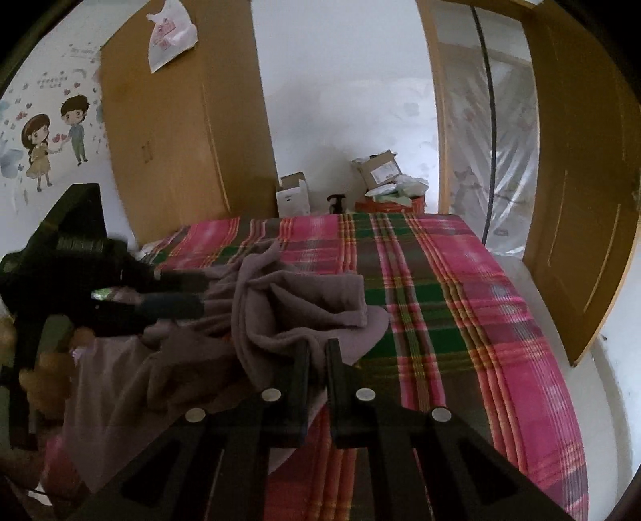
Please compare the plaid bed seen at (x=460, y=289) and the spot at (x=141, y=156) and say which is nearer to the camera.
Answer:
The plaid bed seen at (x=460, y=289)
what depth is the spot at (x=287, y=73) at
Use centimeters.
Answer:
100.8 cm
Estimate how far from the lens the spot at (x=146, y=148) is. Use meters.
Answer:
0.855 m
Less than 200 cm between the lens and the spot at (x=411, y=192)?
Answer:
Yes
